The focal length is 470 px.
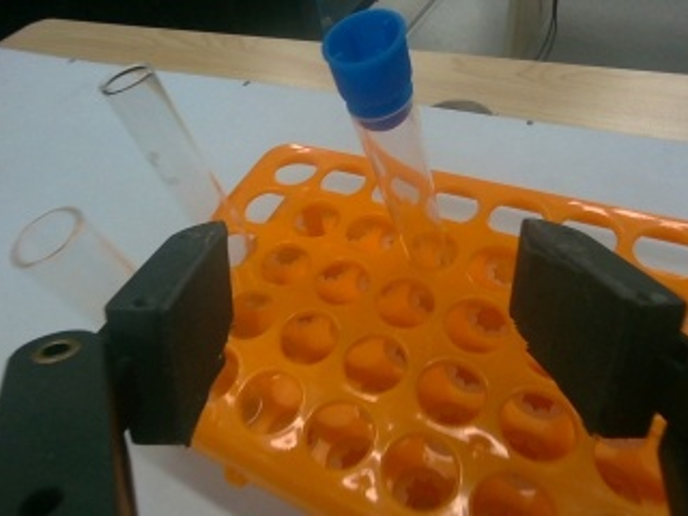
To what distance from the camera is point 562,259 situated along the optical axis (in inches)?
3.30

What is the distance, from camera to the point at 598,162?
0.241 metres

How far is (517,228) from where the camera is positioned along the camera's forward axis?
16.6 cm

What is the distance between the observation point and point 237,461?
0.420 feet

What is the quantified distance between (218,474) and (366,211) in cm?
11.0

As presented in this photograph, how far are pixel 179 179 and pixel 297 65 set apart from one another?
0.283m

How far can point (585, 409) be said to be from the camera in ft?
0.260

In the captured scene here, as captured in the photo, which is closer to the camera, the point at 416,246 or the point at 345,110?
the point at 416,246

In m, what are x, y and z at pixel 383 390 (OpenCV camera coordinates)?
(0.011, 0.037, 0.131)

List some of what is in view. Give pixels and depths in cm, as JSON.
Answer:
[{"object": "blue-capped tube", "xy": [381, 119], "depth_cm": 9.8}, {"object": "orange rack", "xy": [443, 355], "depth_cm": 13.3}]

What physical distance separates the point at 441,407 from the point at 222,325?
66mm

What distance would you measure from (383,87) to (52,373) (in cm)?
7.3

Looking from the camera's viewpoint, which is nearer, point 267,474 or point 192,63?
point 267,474

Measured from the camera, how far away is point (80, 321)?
225 millimetres

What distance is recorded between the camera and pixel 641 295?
2.74 inches

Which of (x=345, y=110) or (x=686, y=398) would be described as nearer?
(x=686, y=398)

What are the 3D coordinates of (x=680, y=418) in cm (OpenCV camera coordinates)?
(4.9, 2.3, 6.8)

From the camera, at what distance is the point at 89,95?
372mm
